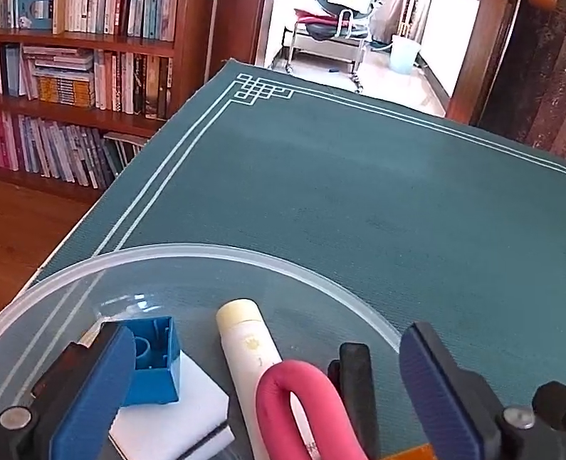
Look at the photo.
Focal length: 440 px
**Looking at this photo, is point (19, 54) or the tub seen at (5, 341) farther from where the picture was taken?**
Point (19, 54)

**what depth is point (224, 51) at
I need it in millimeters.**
Approximately 1304 mm

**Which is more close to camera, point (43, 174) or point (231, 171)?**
Point (231, 171)

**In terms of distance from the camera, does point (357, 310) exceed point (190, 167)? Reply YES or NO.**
NO

